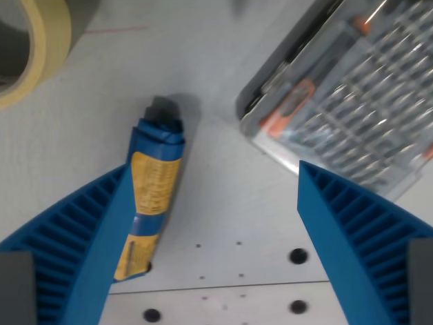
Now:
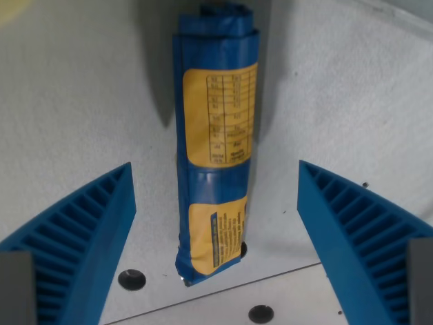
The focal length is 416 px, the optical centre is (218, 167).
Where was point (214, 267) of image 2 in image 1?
[125, 276]
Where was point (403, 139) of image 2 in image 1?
[267, 221]
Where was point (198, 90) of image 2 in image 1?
[140, 165]
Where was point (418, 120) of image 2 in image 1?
[278, 212]
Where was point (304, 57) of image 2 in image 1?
[214, 158]
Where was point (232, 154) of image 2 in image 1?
[152, 207]
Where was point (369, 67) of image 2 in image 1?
[252, 174]
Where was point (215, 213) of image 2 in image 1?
[133, 241]
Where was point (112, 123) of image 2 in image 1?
[79, 164]
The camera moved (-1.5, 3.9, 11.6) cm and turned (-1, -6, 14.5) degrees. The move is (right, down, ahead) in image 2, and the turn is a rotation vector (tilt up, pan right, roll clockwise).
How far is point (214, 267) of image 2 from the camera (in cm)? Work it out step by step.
In image 1: (125, 276)
Lens distortion: small
Corrected for the turn = (125, 276) rotated by (1, 6, -14.5) degrees = (198, 281)
Shift in x = 198 - 214 = -16 px
Pixels from centre = 198 - 218 = -20 px
Depth = (focal length * move right - pixels from centre * move ahead) / shift = (416 * (-1.5) - (-20) * 11.6) / (-16) = (-624 - (-232)) / (-16) = -392 / (-16) = 24.5 cm
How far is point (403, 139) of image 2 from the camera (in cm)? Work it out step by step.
In image 1: (267, 221)
Lens distortion: small
Corrected for the turn = (267, 221) rotated by (1, 6, -14.5) degrees = (323, 195)
Shift in x = 323 - 403 = -80 px
Pixels from centre = 323 - 218 = 105 px
Depth = (focal length * move right - pixels from centre * move ahead) / shift = (416 * (-1.5) - 105 * 11.6) / (-80) = (-624 - 1218) / (-80) = -1842 / (-80) = 23.0 cm
